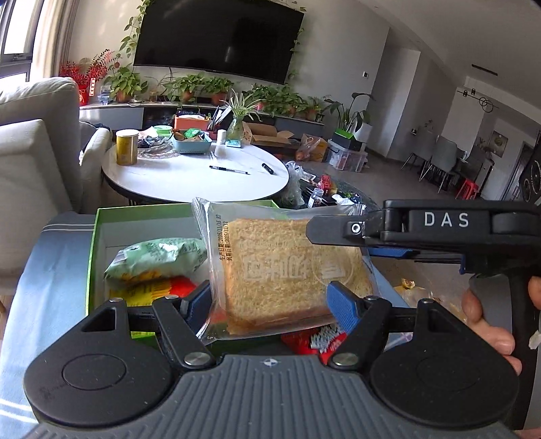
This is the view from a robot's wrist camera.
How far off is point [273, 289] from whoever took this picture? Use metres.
Estimated at 0.14 metres.
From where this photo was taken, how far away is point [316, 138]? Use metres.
The depth is 2.65 metres.
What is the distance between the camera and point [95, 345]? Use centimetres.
6 centimetres from the camera.
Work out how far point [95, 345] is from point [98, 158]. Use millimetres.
It's about 848 millimetres.
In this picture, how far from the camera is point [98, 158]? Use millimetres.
676 millimetres, roughly.
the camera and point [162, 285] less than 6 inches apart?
No.
